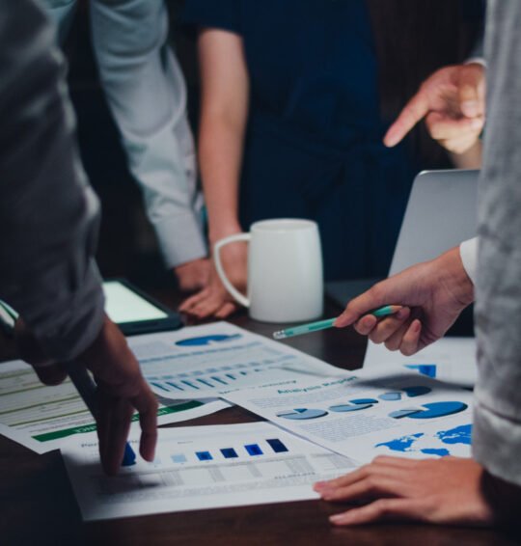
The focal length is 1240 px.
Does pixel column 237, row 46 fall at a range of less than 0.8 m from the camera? No
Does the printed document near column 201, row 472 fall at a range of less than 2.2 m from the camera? Yes
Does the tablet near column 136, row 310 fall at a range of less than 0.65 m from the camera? No
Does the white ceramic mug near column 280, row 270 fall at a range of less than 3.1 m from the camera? Yes
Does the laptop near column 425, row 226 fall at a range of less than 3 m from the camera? Yes
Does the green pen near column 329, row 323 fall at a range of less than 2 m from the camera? Yes
